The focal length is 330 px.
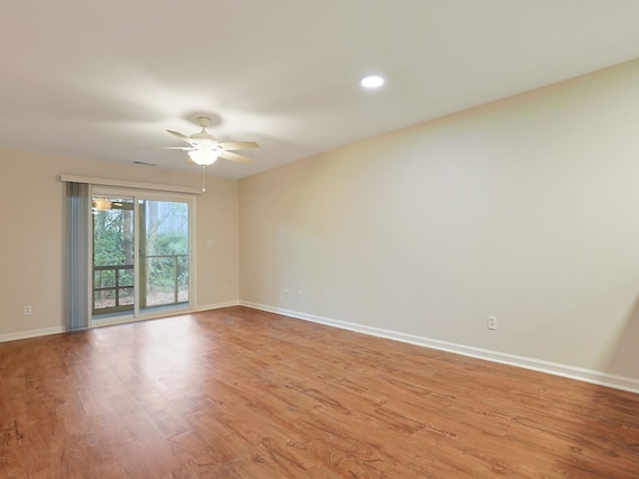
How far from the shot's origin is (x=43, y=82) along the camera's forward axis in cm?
269

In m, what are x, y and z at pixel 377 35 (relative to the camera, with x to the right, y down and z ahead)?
(0.38, -1.32, 2.15)

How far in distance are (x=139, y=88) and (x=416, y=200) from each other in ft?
9.51

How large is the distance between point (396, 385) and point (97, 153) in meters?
4.87

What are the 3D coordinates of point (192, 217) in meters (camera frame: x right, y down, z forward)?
(-2.30, -0.41, 6.11)

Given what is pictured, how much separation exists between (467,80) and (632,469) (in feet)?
9.01

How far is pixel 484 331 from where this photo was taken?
3272mm

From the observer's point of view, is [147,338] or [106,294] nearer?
[147,338]

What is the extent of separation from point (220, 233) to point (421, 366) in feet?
15.1

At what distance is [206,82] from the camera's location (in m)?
2.74

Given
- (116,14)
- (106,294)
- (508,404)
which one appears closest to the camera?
(116,14)

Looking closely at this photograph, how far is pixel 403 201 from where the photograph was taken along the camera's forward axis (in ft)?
12.8

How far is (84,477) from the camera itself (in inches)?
68.4

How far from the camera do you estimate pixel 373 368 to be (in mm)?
3130

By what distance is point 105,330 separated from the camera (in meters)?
4.86

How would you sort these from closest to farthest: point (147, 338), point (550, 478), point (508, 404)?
1. point (550, 478)
2. point (508, 404)
3. point (147, 338)

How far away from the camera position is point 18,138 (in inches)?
160

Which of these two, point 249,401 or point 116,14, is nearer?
point 116,14

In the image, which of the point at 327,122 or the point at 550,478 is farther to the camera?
the point at 327,122

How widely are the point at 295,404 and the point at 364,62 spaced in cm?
259

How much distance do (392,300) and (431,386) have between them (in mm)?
1415

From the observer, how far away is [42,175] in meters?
4.73

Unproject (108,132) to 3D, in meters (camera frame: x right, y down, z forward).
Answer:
(-2.42, -1.22, 3.88)
